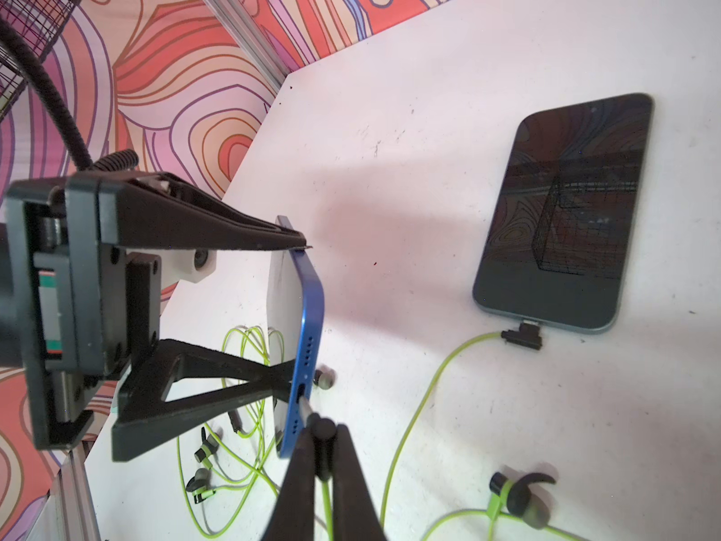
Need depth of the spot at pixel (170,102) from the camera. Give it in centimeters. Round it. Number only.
49
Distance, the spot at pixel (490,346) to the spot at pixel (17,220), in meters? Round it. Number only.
0.23
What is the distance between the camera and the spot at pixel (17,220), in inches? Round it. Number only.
3
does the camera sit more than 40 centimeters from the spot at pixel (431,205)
No.
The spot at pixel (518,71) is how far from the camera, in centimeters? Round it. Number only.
29
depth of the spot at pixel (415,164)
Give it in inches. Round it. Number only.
12
